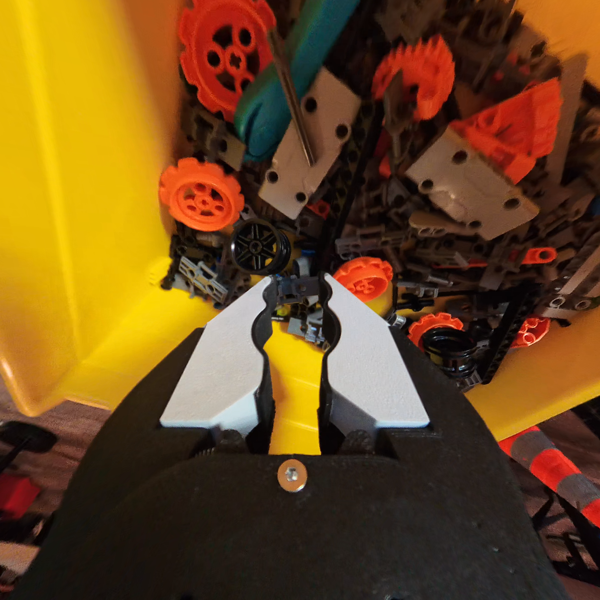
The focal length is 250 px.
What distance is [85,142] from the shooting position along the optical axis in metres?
0.076

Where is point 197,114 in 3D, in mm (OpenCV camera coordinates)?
(-44, -79, 108)

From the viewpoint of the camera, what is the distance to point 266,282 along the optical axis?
0.122 metres

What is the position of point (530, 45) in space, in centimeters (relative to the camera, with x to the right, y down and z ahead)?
(8.8, -9.7, 9.6)

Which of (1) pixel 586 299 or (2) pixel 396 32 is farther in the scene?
(1) pixel 586 299

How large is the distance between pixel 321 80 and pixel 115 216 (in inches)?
3.84

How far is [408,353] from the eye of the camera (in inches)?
3.26

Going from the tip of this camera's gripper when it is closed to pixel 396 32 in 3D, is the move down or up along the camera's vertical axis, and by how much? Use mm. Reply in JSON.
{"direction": "up", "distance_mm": 78}

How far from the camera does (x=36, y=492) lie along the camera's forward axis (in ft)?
9.091

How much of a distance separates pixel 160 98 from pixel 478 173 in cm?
13.3

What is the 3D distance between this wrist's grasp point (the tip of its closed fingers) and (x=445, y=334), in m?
0.107

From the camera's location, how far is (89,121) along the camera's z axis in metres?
0.075

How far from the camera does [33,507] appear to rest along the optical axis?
309.2 cm

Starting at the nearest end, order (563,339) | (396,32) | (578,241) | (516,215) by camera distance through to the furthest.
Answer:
(396,32), (516,215), (578,241), (563,339)

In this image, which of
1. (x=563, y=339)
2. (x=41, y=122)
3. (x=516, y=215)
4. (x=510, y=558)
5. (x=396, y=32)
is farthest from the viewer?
(x=563, y=339)

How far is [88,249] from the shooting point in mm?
96

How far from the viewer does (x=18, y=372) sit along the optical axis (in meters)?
0.090

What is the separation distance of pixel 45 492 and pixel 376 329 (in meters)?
4.569

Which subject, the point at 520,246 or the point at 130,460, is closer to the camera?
the point at 130,460

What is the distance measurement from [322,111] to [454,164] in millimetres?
60

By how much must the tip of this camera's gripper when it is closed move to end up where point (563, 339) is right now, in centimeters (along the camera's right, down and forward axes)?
(17.9, 4.1, 1.8)

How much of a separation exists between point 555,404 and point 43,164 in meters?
0.277

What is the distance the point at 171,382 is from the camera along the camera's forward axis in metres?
0.074

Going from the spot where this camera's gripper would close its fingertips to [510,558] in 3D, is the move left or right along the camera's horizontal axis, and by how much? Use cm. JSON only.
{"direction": "right", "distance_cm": 3.6}

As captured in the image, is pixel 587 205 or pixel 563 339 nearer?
pixel 587 205

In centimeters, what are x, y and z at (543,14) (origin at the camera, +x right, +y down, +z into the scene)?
(8.4, -9.9, 8.7)

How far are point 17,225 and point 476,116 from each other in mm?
166
